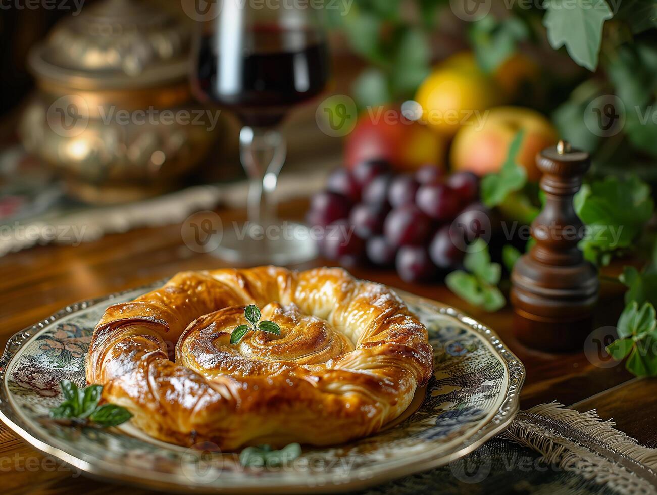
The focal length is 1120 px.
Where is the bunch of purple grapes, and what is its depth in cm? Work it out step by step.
Pixel: (398, 218)
Endpoints: (307, 214), (489, 222)
Span in the image = √((489 - 307)² + (222 - 214)²) = 182 px
True span ≈ 12.5 cm
Depth = focal length × true span / span in the image = 1120 × 12.5 / 182 = 76.9 cm
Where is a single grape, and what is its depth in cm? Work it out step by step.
Pixel: (406, 226)
Endpoints: (383, 230), (430, 223)
Span in the image = √((430 - 383)² + (230 - 223)²) = 48 px
True span ≈ 3.2 cm
Depth = focal length × true span / span in the image = 1120 × 3.2 / 48 = 74.7 cm
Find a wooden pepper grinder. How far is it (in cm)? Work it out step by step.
Pixel: (556, 261)
Endpoints: (550, 350), (562, 143)
Span in the image = √((562 - 550)² + (350 - 143)²) = 207 px
True span ≈ 11.9 cm
Depth = focal length × true span / span in the image = 1120 × 11.9 / 207 = 64.4 cm
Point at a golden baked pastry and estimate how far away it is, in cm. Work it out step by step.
Pixel: (263, 371)
Endpoints: (87, 361), (431, 355)
Span in the image = √((431 - 87)² + (361 - 355)²) = 344 px
True span ≈ 16.9 cm
Depth = focal length × true span / span in the image = 1120 × 16.9 / 344 = 55.0 cm
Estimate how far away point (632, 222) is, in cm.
65.7
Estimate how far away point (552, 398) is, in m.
0.610
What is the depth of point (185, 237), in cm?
83.8
